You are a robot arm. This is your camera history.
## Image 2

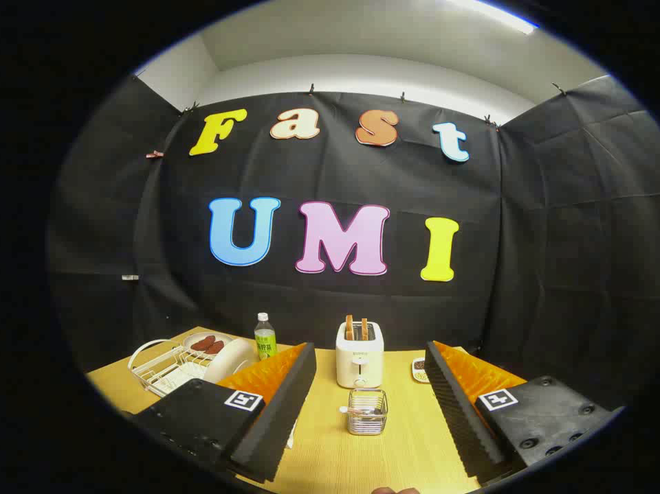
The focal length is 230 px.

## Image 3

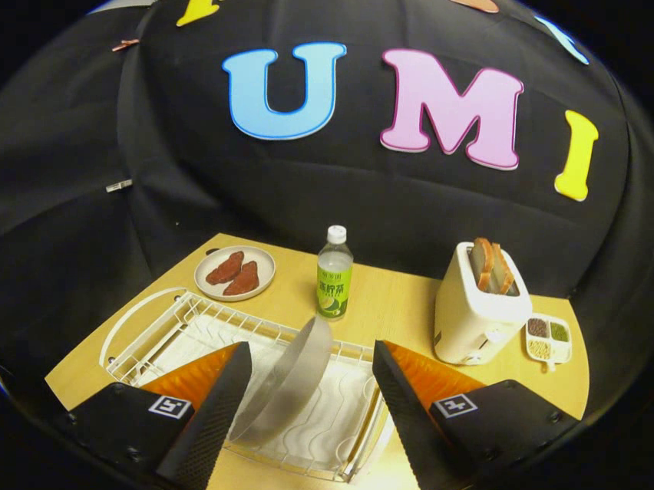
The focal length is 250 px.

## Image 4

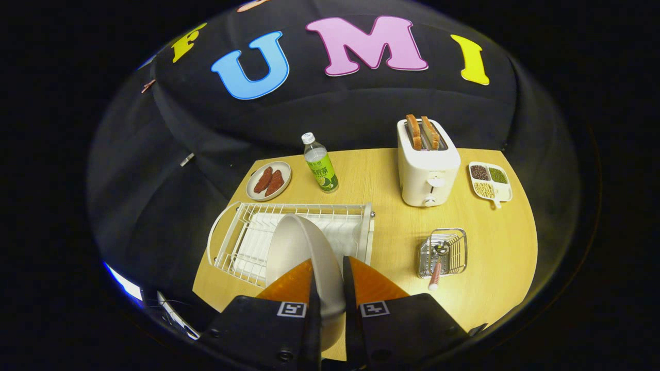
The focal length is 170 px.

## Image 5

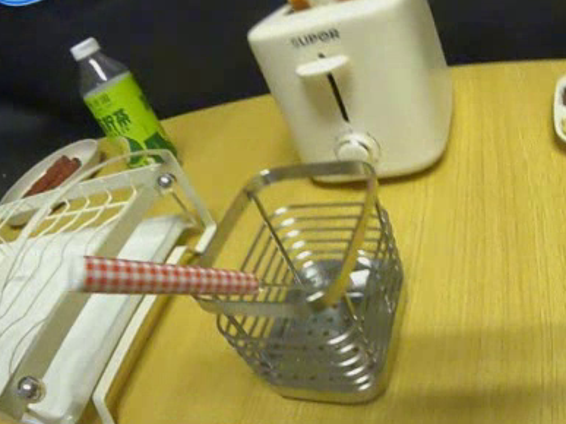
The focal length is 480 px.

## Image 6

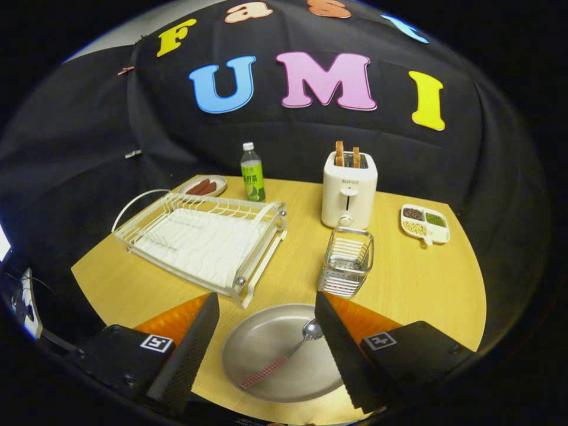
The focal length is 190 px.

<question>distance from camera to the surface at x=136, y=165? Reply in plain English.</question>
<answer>About 82.8 cm.</answer>
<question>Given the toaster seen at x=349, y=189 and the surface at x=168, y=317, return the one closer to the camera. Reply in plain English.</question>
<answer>The surface at x=168, y=317 sits closer.</answer>
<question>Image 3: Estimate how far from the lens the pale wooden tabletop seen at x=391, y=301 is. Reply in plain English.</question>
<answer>It's 51.6 cm away.</answer>
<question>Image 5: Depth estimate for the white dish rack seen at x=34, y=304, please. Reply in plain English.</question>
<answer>It's roughly 43.2 cm from the lens.</answer>
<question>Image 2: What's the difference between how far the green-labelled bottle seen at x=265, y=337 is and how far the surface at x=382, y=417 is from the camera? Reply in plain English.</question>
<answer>It's 26.9 cm farther away.</answer>
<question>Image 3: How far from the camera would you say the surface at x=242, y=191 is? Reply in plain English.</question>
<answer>The camera is 65.3 cm from the surface at x=242, y=191.</answer>
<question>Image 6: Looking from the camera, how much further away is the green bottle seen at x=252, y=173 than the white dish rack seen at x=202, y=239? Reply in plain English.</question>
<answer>Looks like 7.3 cm.</answer>
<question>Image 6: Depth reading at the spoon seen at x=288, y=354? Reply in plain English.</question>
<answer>About 21.3 cm from the camera.</answer>
